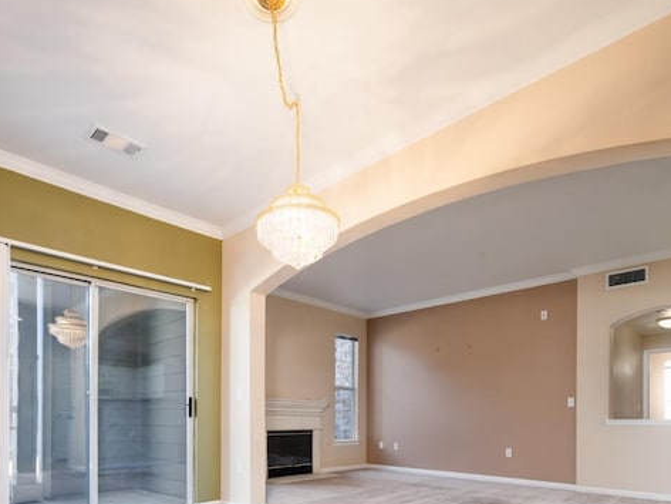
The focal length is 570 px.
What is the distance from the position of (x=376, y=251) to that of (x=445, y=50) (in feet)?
12.6

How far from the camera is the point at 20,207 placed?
451 cm

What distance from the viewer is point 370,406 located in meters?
10.5

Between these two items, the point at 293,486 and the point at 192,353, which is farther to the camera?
the point at 293,486

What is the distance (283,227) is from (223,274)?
3.01 metres

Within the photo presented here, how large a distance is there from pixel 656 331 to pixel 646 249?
337 centimetres

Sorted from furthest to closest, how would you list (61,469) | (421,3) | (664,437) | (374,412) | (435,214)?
(374,412), (664,437), (435,214), (61,469), (421,3)

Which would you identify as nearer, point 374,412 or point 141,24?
point 141,24

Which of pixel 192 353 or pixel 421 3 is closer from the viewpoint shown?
pixel 421 3

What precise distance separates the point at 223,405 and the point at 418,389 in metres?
4.65

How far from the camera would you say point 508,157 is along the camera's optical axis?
145 inches

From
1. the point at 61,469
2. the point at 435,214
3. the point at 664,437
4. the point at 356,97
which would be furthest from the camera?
the point at 664,437

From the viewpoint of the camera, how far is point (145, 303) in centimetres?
559

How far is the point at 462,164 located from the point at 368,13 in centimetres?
138

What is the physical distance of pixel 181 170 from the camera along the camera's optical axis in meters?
4.79

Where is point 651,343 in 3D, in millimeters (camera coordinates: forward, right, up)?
(10124, 5469, -1591)

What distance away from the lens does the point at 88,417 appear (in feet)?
16.1

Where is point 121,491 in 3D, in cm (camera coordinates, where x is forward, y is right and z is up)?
(515, -196, -219)

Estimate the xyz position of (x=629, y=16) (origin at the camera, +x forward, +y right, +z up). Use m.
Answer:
(3.11, 1.55, 1.25)

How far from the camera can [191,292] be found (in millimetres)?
5896

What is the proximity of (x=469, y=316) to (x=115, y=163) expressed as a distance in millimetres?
6385

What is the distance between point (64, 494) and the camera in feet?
15.3

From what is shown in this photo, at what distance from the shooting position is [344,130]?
4.26 metres
